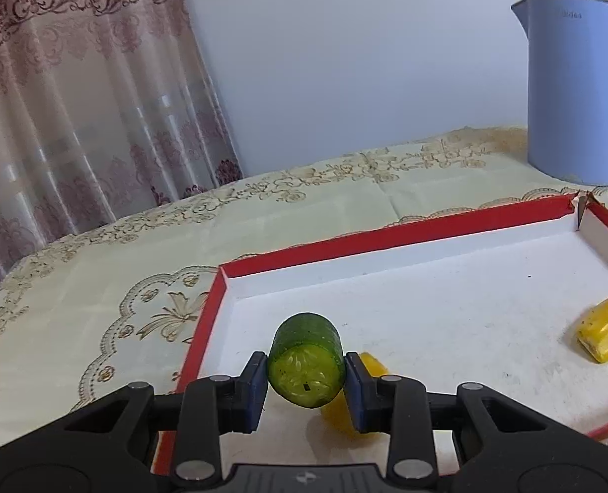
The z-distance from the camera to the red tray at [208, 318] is 25 centimetres.
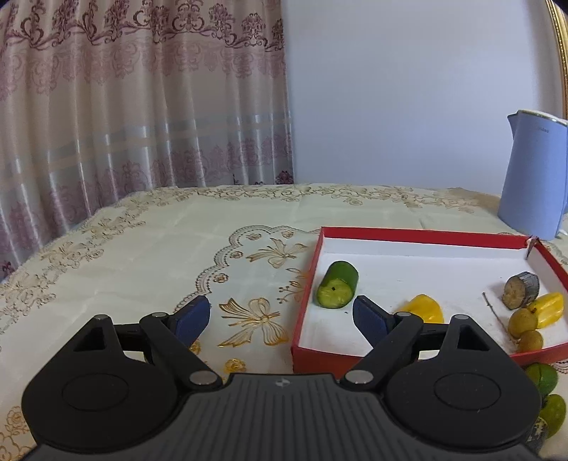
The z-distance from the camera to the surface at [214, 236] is 39 centimetres.
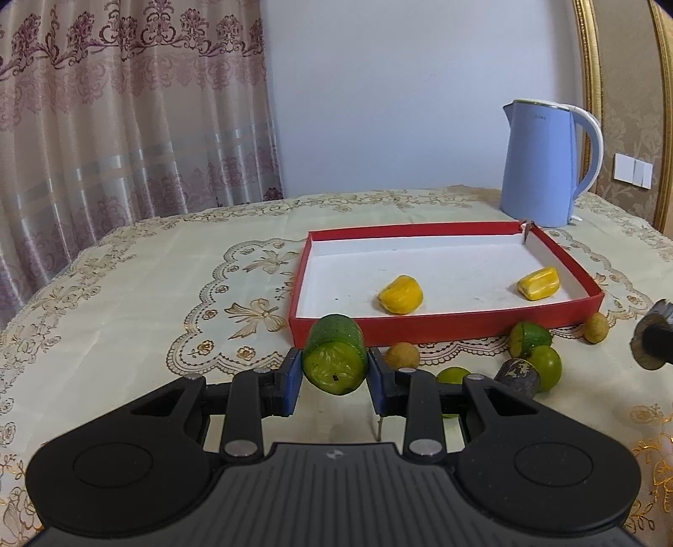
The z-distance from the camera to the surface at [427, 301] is 31 centimetres.
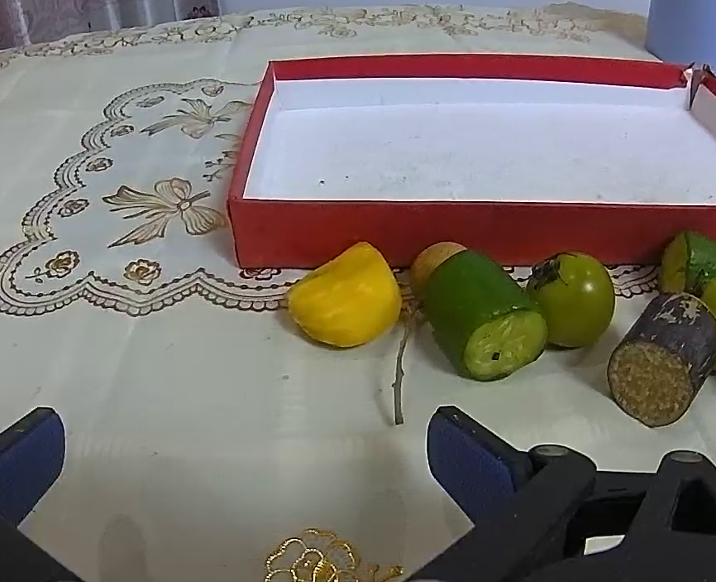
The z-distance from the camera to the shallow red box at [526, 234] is 25 centimetres.
